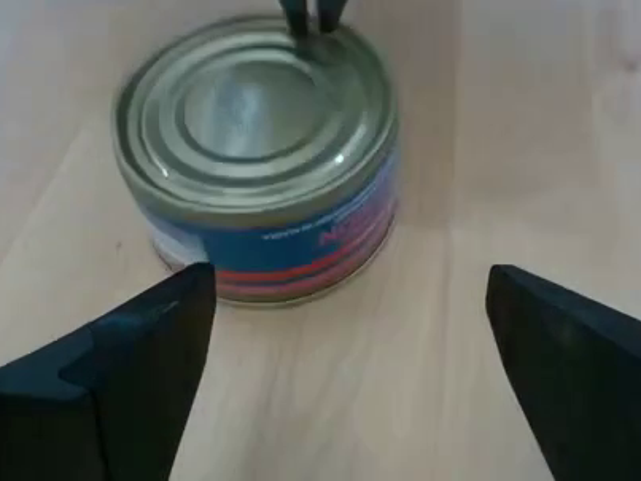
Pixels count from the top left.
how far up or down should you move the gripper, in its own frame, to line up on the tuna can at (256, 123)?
Up 2.8 cm.

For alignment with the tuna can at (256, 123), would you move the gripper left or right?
Left.

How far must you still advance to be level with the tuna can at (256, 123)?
3.4 cm.

